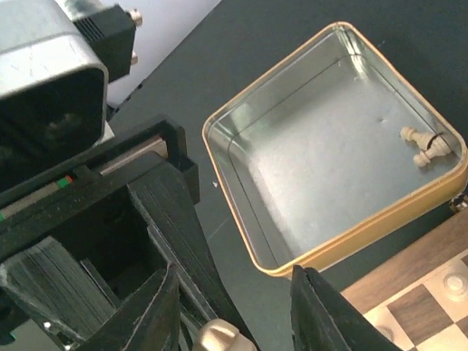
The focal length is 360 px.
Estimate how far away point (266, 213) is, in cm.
36.6
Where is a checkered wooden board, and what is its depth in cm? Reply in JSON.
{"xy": [433, 328], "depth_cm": 23.9}
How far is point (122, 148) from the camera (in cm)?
14.0
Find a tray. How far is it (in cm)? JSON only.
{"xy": [320, 179], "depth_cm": 34.7}
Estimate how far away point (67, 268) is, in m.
0.106
